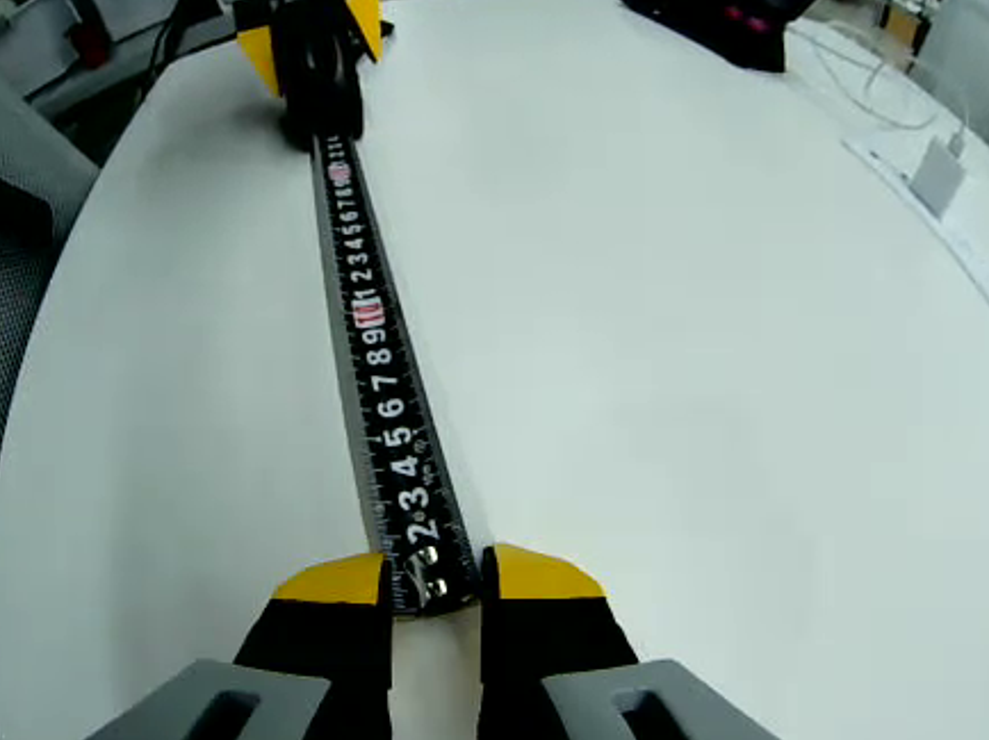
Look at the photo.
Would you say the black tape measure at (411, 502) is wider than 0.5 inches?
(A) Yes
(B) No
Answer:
A
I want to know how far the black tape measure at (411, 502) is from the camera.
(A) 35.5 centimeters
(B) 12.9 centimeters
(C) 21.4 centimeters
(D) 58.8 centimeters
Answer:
B
